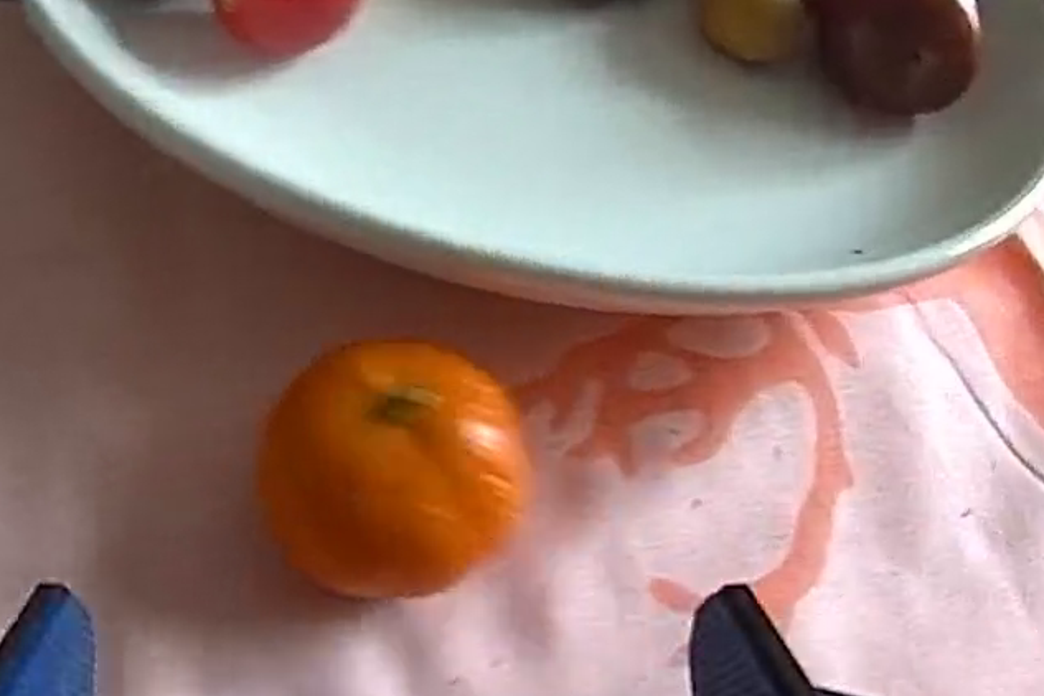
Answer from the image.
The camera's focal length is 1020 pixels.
Question: Tell me the width of the tangerine at [393, 469] in the real world. (Unit: centimetres) Number only.
Answer: 3.8

